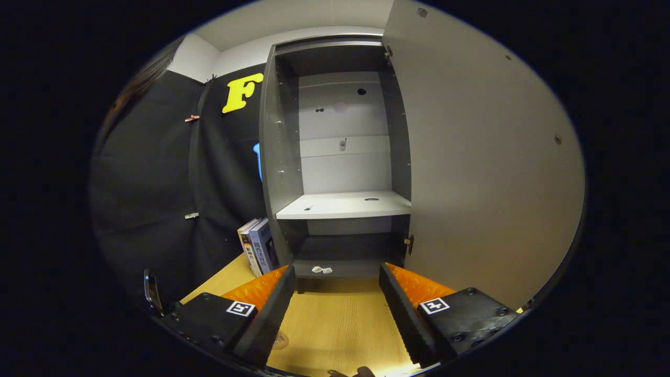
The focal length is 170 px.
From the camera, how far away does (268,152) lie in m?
0.386

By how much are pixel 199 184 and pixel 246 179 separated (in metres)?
0.424

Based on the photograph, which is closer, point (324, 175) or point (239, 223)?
point (324, 175)

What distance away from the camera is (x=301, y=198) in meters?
0.598

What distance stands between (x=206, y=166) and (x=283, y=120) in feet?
2.685

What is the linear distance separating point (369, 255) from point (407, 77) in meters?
0.620

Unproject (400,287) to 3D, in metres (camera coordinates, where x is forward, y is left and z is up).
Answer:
(0.094, -0.045, -0.076)

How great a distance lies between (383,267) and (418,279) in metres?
0.037

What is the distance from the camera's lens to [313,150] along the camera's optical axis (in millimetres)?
627

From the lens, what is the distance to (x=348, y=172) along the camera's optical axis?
2.087ft

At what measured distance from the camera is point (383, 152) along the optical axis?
61.0 cm

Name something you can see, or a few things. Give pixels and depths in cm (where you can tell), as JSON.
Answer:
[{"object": "white shelf", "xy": [345, 204], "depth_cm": 47.3}, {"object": "open door", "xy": [487, 172]}, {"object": "cabinet", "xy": [340, 157], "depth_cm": 62.7}]

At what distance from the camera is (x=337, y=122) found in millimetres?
603

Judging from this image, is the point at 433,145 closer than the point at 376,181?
Yes

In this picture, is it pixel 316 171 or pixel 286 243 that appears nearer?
pixel 286 243

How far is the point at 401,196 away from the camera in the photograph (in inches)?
19.67

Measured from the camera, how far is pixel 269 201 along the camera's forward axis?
0.393m

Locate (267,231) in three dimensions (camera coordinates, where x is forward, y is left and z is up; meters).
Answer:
(0.621, 0.278, -0.181)
